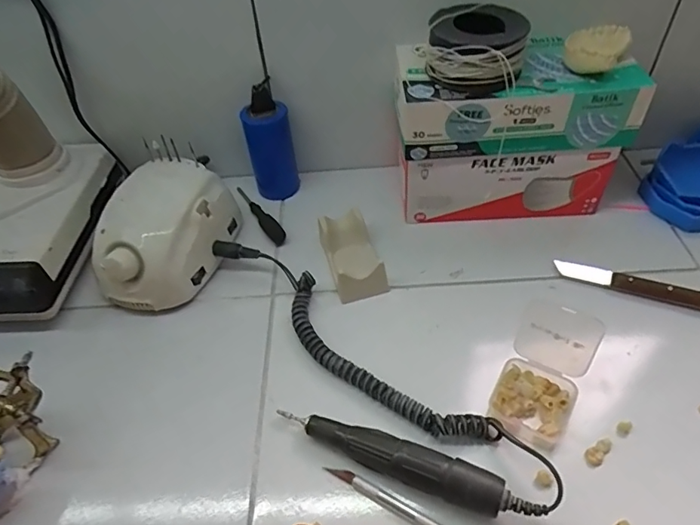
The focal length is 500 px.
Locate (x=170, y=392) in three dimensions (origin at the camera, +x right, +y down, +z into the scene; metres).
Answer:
(-0.204, 0.148, 0.567)

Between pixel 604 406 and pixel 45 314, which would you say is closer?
pixel 604 406

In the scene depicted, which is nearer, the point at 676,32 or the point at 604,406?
the point at 604,406

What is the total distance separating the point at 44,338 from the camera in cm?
45.5

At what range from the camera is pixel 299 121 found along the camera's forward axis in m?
0.584

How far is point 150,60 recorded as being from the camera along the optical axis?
49.1 centimetres

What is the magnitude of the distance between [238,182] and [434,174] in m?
0.228

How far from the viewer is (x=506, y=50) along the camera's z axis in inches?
15.51

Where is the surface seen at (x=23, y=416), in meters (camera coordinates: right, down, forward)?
(-0.225, 0.106, 0.344)

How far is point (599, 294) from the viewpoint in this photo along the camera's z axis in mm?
454

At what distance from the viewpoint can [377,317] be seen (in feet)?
1.546

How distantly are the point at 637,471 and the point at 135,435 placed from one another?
52.6cm

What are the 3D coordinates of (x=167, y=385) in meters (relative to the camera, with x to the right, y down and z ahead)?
(-0.205, 0.138, 0.559)

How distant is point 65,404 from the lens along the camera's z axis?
537 millimetres

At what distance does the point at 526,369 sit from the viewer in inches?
15.55

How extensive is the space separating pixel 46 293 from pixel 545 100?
1.474 feet

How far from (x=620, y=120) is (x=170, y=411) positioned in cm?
55.9

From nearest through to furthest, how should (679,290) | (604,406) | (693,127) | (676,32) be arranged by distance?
(604,406), (679,290), (676,32), (693,127)

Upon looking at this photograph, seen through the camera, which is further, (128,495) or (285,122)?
(128,495)

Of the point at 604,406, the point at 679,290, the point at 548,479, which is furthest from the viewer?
the point at 679,290

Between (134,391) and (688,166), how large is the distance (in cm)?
62.2

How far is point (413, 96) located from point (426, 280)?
169 mm

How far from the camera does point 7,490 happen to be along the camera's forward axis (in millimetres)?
337
